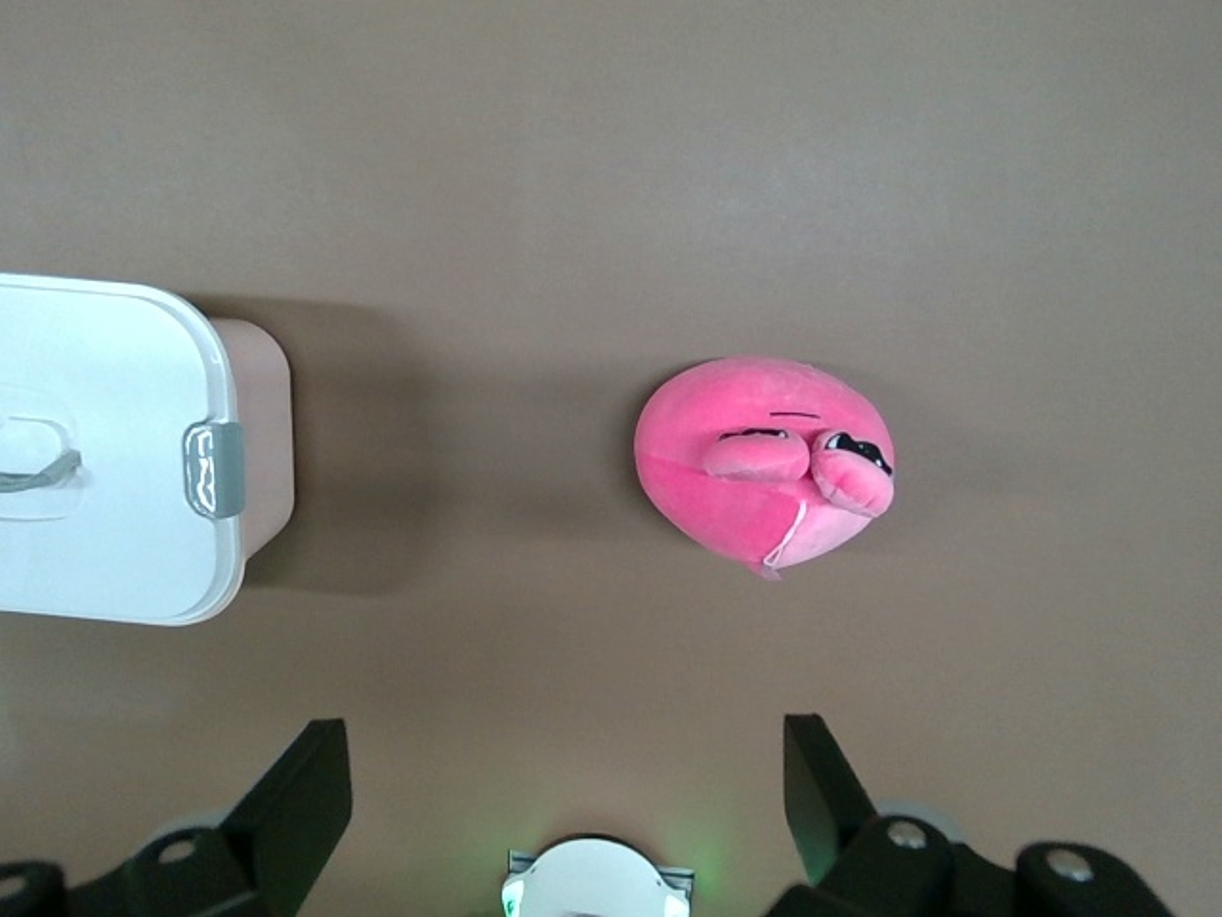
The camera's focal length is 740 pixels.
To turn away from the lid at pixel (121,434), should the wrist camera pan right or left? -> right
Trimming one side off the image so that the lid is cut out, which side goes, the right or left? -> left
